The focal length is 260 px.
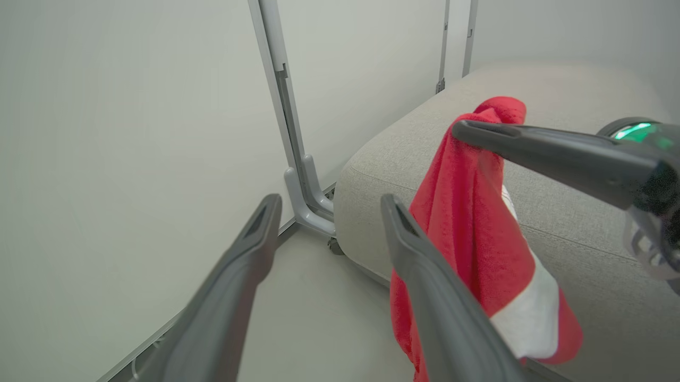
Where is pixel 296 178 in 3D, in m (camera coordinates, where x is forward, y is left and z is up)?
(0.756, 0.123, 0.014)

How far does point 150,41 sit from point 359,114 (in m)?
0.648

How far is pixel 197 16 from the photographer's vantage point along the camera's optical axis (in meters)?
0.457

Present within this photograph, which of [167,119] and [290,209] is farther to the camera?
[290,209]

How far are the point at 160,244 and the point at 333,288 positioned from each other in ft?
1.331

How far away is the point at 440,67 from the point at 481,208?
4.866 ft

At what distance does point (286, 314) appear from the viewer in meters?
0.628

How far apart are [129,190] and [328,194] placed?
58.4 cm

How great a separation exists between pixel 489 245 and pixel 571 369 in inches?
15.35

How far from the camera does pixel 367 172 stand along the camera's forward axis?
0.489 metres

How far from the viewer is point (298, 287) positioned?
2.257 ft

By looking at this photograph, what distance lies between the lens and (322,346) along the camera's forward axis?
55.7 centimetres

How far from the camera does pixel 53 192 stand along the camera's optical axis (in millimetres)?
365

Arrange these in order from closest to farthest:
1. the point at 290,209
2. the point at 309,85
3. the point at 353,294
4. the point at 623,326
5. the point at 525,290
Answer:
the point at 525,290
the point at 623,326
the point at 353,294
the point at 309,85
the point at 290,209

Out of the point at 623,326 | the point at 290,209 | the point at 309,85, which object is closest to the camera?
the point at 623,326

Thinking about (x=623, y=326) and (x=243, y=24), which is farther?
(x=243, y=24)

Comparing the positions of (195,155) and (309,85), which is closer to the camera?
(195,155)

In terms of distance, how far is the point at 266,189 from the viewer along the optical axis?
68.7cm

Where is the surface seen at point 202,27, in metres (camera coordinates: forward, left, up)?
(0.468, 0.251, 0.286)

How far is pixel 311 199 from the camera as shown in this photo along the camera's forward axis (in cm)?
85.9

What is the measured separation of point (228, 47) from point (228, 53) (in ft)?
0.036

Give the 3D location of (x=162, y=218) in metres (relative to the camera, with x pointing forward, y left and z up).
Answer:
(0.498, 0.341, -0.069)

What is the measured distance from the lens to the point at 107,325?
46.2 centimetres
